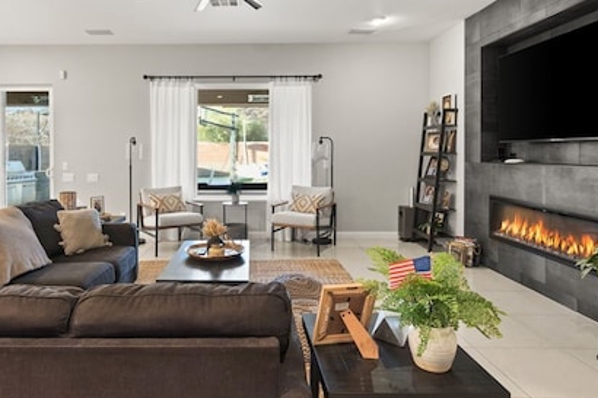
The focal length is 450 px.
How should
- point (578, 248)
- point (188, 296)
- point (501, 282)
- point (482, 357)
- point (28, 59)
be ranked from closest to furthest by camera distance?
1. point (188, 296)
2. point (482, 357)
3. point (578, 248)
4. point (501, 282)
5. point (28, 59)

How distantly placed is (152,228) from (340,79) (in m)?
3.34

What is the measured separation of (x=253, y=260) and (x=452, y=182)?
8.95 feet

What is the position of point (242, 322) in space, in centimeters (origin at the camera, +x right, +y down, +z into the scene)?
(-18, 37, 140)

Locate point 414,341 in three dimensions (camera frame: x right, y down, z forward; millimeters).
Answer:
(351, 440, 1525)

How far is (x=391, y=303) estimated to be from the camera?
5.11 feet

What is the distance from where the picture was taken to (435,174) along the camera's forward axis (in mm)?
6185

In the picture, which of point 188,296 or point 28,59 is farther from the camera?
point 28,59

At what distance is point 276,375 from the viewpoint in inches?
54.5

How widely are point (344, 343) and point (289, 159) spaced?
16.1ft

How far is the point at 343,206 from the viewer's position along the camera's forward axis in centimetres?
673

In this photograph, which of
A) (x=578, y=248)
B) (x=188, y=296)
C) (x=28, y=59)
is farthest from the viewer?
(x=28, y=59)

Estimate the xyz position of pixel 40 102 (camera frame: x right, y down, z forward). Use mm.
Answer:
(-3789, -1402, 6146)

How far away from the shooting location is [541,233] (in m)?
4.47

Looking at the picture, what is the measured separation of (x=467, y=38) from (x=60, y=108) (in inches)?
215

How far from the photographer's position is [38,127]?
6191mm

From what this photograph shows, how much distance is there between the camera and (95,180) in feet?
20.6

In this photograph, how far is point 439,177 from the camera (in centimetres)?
600

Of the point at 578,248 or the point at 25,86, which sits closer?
the point at 578,248

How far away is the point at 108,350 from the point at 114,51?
583 cm

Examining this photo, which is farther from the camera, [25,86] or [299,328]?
[25,86]

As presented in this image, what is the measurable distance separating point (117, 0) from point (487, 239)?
4.69 m

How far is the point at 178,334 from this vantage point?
4.52 ft
